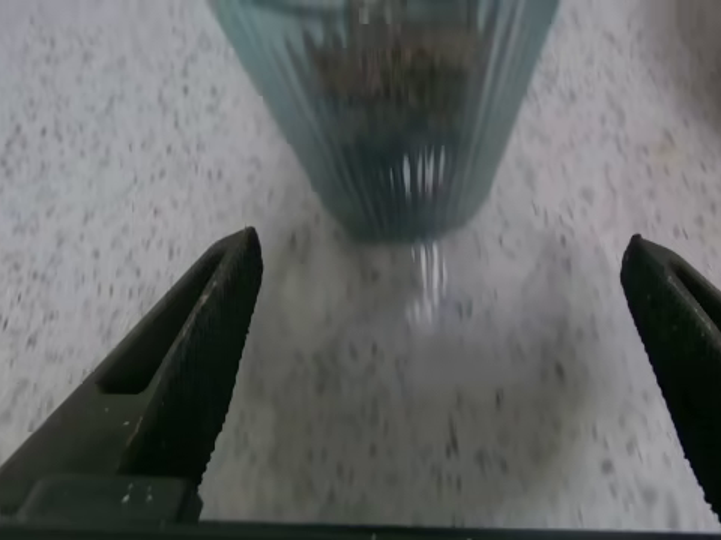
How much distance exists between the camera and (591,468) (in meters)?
0.145

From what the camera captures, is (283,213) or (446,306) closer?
(446,306)

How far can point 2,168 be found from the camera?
214mm

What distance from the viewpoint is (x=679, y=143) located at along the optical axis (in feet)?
0.594

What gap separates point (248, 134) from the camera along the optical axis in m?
0.206

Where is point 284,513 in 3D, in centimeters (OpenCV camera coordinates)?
(-2.3, 7.6, 15.2)

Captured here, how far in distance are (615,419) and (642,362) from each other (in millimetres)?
22

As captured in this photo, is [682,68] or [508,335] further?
[682,68]

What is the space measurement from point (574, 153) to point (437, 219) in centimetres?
6.8

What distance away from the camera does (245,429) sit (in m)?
0.163

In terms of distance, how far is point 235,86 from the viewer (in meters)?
0.216

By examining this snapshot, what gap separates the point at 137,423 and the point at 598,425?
136 mm

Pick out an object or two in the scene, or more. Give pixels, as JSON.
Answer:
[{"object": "pellets", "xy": [376, 68]}]

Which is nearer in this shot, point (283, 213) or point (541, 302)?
point (541, 302)

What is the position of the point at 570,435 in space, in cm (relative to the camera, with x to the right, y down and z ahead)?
(6.7, 5.3, 14.9)

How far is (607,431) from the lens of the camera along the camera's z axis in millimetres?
148

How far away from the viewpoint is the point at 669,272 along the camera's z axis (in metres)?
0.101

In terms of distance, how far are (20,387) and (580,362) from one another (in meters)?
0.194
